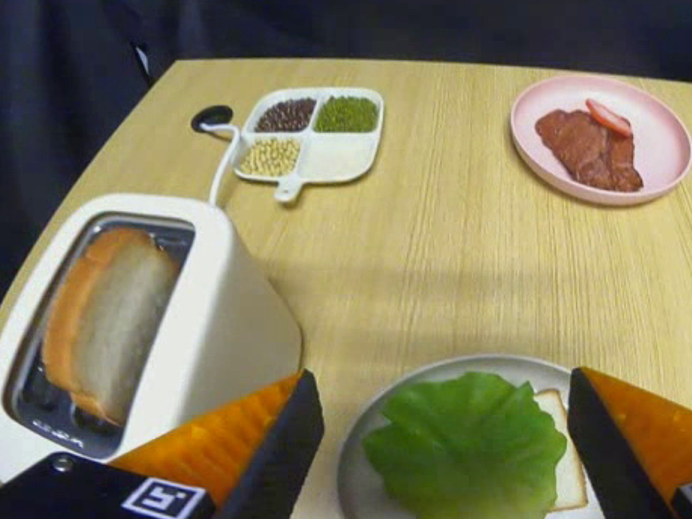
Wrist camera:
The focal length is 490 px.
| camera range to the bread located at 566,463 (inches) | 11.1 |
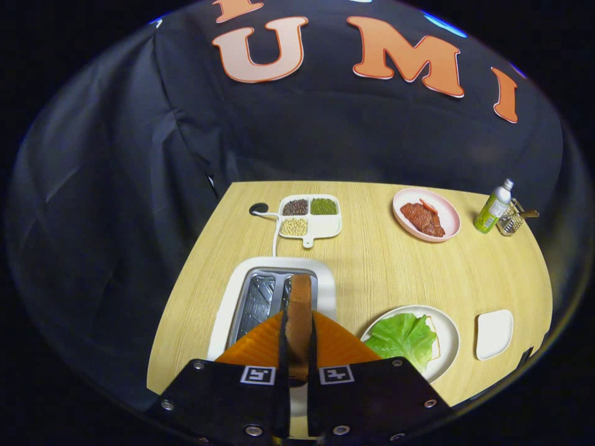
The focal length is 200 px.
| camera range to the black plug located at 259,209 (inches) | 21.5 |
